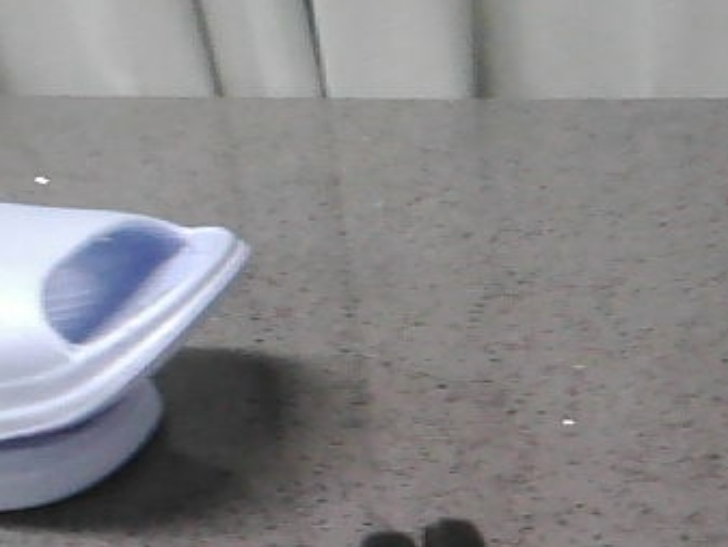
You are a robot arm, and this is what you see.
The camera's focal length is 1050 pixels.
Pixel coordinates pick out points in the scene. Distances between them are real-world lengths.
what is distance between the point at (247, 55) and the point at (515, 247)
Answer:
Approx. 10.9 in
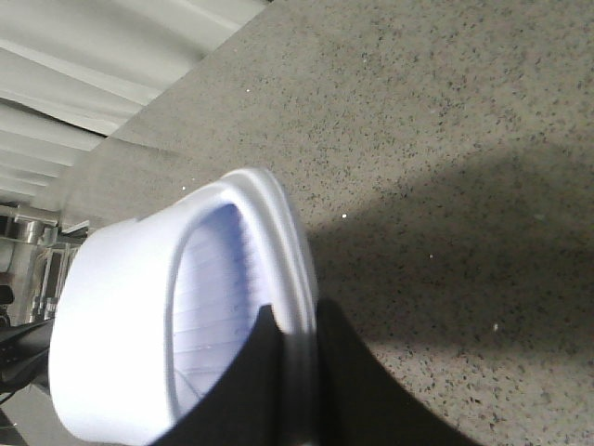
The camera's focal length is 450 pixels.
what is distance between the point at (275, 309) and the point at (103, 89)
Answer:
Approx. 30.5 in
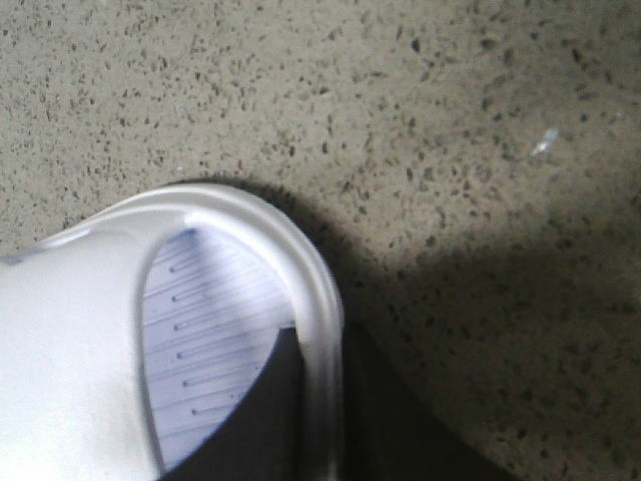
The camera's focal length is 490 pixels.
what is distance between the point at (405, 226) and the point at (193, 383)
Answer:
Approx. 3.1 in
